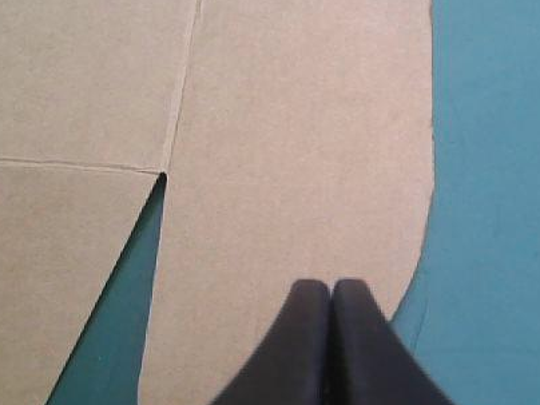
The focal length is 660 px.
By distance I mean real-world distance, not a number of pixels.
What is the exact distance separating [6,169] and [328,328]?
0.591ft

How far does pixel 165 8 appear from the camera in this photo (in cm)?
26.7

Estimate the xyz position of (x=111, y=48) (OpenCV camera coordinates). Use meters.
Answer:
(-0.062, -0.060, 0.262)

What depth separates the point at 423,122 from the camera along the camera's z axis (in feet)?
0.806

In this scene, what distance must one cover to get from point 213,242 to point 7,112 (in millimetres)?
94

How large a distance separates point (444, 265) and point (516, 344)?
3.4 cm

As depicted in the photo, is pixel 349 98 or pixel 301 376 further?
pixel 349 98

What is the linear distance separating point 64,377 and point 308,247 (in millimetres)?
88

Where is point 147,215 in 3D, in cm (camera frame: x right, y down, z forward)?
(-4.3, 0.4, 23.8)

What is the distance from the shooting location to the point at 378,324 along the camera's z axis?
101 millimetres

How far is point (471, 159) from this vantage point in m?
0.241

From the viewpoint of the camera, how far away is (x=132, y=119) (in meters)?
0.251

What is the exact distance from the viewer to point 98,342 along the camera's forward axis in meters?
0.226

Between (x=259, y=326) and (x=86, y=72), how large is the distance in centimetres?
11.9

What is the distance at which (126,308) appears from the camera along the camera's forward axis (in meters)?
0.229

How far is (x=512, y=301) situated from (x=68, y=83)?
18.1cm

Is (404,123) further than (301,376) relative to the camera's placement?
Yes

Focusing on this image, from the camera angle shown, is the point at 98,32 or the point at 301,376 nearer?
the point at 301,376

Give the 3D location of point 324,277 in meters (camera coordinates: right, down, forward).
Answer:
(0.019, 0.025, 0.226)

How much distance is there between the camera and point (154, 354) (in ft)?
0.728

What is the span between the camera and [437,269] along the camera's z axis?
0.229 m
